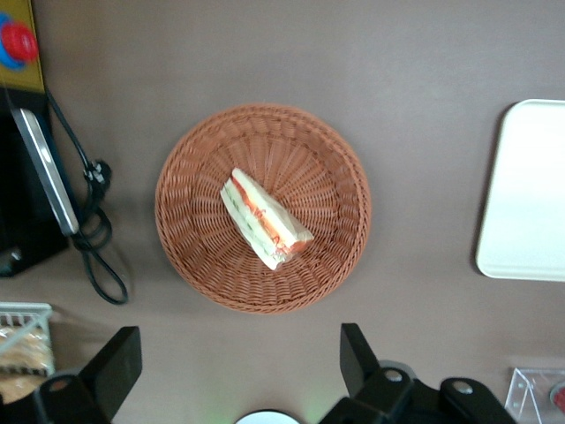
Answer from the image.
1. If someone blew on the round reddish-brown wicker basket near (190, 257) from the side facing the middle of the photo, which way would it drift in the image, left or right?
Left.
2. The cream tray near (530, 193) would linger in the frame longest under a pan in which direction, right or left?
Right.
